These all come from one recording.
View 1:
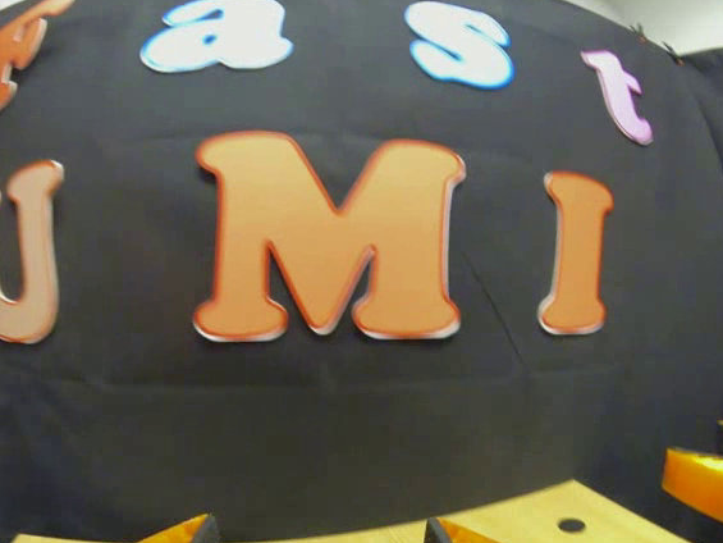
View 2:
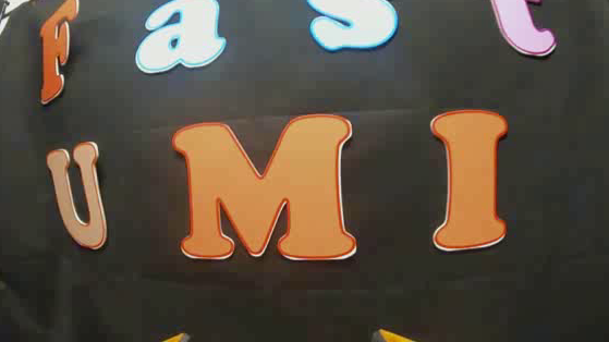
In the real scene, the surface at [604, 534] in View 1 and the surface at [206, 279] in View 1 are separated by 78.0 centimeters, point to point.
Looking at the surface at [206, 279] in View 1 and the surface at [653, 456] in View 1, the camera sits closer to the surface at [206, 279] in View 1.
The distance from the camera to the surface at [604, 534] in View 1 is 45.9 centimeters.
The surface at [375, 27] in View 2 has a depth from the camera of 65.7 centimeters.
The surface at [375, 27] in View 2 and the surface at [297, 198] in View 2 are 42.3 centimeters apart.
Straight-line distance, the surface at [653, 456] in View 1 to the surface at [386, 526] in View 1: 61.2 centimeters.
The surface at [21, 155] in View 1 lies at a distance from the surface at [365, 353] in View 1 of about 61.6 centimeters.
